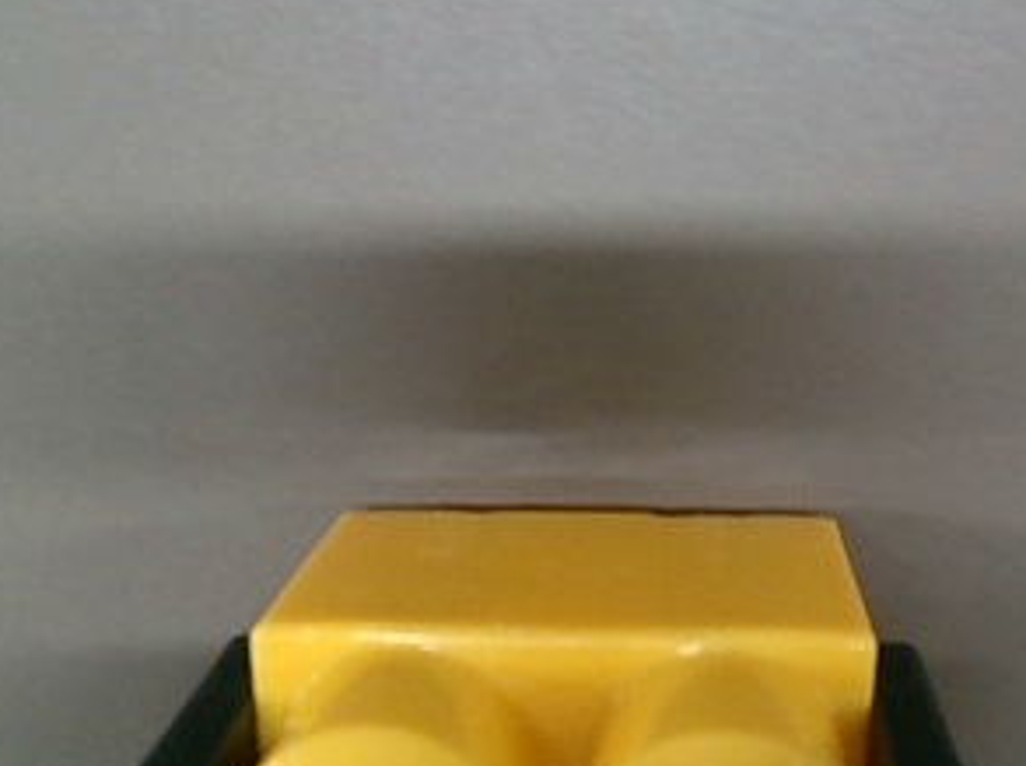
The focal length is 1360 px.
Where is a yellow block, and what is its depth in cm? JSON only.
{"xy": [534, 715], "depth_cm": 13.8}
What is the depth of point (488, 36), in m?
0.17
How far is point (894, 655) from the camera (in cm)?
15.1
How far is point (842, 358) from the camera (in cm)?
17.6
